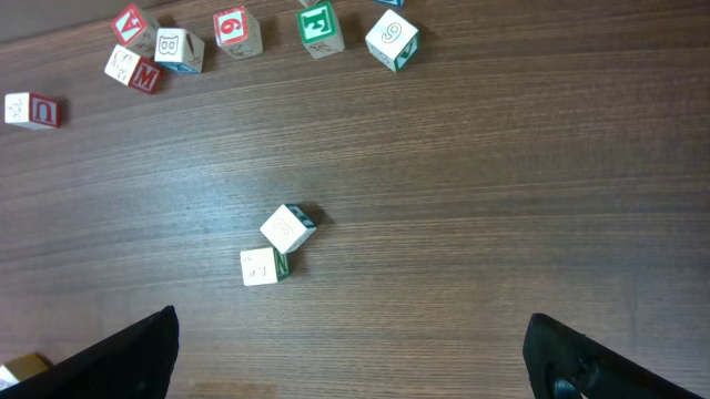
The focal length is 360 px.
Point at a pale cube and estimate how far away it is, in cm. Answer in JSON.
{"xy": [237, 29], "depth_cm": 30.7}
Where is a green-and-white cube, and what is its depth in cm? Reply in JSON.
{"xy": [264, 264], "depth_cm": 29.7}
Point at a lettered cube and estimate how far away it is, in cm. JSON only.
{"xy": [318, 26], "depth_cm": 29.2}
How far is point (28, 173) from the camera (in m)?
0.386
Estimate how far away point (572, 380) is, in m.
0.076
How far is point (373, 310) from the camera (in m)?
0.309
